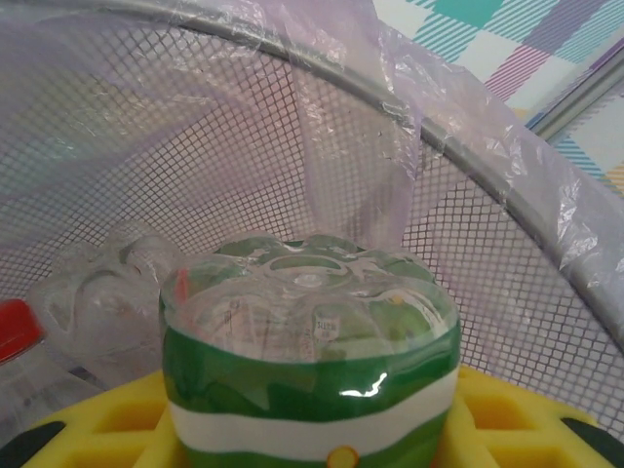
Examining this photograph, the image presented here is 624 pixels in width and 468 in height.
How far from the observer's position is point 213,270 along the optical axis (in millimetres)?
71

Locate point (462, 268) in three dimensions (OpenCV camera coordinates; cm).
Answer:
(6.4, 1.4, 15.6)

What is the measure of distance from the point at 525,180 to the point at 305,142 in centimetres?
8.1

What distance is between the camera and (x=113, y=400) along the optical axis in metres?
0.07

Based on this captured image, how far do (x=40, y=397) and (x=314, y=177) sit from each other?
149 millimetres

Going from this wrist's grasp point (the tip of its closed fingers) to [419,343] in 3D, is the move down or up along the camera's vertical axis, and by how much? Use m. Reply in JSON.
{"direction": "up", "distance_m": 0.019}

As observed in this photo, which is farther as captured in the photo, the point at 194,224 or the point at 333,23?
the point at 194,224

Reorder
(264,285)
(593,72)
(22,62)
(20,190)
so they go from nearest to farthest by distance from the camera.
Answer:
(264,285), (22,62), (20,190), (593,72)

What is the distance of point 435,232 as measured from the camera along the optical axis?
0.16 meters

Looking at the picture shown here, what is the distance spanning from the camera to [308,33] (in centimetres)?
12.1

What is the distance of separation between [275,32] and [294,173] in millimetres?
55

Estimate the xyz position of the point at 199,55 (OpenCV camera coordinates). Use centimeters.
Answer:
(-3.2, -5.5, 11.5)

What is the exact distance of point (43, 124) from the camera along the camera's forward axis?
0.353 ft

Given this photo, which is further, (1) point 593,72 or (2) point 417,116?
(1) point 593,72

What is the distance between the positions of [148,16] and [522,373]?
176 millimetres

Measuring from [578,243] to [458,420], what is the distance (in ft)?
0.33

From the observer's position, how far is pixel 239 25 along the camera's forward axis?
11.4 centimetres

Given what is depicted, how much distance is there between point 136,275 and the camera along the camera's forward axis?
148mm

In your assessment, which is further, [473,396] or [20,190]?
[20,190]

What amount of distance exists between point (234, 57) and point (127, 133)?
0.04 m

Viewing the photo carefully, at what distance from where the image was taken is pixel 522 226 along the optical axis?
139 millimetres

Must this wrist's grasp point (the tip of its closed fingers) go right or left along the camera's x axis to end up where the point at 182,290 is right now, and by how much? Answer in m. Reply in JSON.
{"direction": "left", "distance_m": 0.022}

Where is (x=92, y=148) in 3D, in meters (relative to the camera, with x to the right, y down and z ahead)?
(-0.069, -0.028, 0.123)

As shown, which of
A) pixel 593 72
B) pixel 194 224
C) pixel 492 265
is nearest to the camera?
pixel 492 265

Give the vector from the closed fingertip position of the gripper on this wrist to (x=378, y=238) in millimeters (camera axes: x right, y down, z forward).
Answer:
(31, -34, 75)

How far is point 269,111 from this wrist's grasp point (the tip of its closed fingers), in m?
0.09

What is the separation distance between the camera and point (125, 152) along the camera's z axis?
5.20 inches
